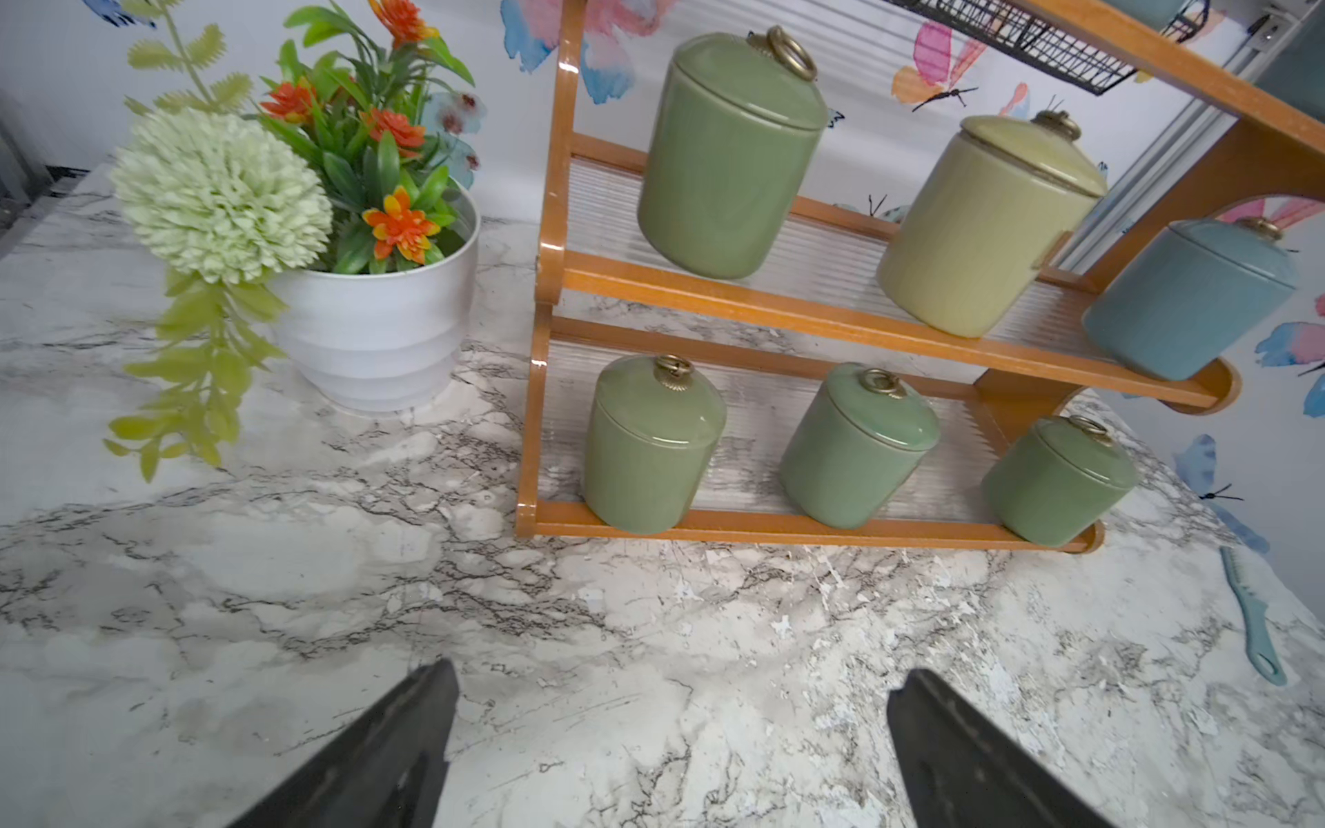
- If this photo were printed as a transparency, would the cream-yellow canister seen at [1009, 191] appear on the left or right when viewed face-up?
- right
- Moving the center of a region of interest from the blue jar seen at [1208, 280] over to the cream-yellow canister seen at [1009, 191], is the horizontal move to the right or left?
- left
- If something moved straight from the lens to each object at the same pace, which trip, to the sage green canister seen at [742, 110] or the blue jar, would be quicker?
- the sage green canister
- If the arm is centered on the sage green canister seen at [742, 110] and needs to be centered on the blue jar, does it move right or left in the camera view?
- right
